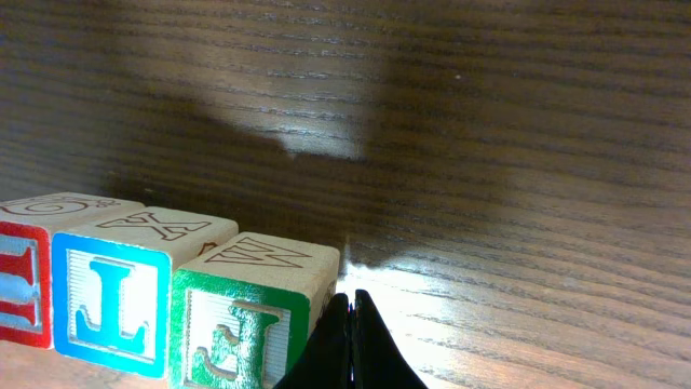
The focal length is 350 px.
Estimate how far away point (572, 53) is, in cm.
8.0
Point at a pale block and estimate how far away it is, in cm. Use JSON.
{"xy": [119, 254], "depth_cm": 8.2}
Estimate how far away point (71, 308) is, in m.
0.09
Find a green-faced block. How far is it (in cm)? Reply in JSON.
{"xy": [253, 291], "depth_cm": 7.8}
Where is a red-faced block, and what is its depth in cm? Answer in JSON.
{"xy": [35, 216], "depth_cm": 9.0}
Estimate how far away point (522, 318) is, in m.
0.10
